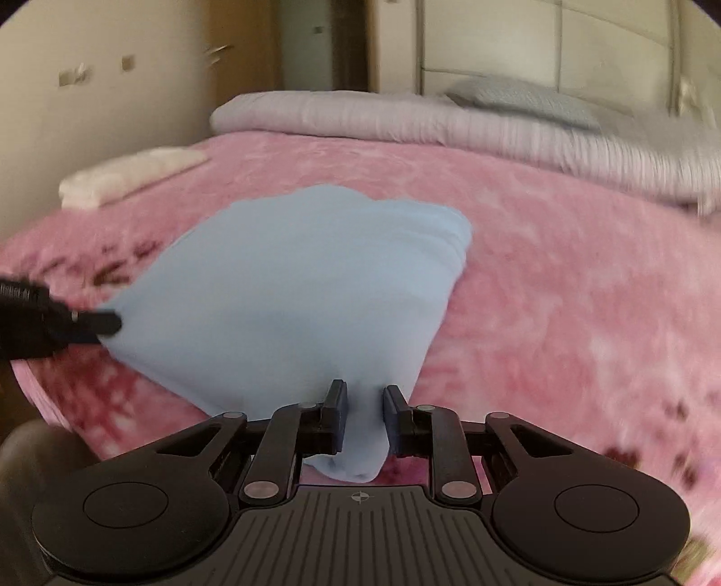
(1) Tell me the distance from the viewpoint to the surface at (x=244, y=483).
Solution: Looks like 59mm.
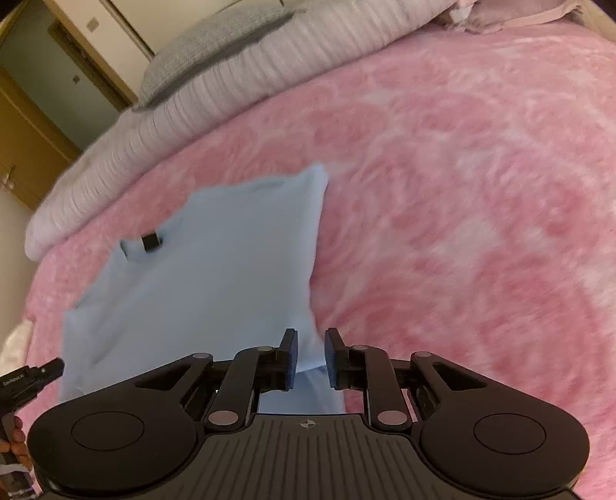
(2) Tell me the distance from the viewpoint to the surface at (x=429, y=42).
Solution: Looks like 367mm.
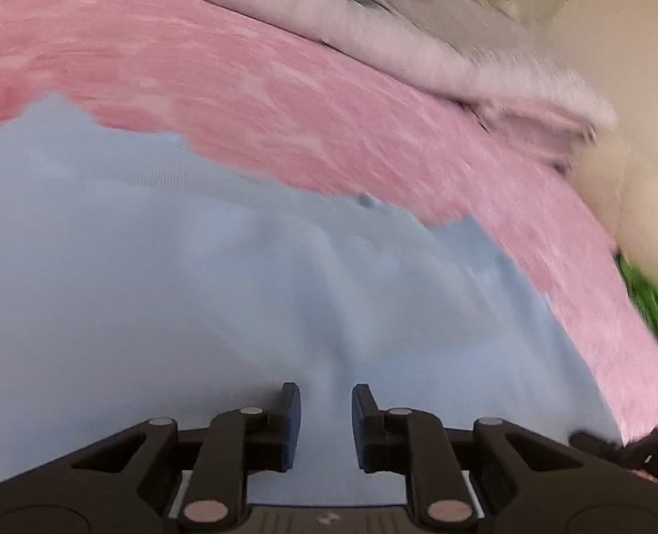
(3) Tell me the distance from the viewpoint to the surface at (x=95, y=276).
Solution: Looks like 161mm.
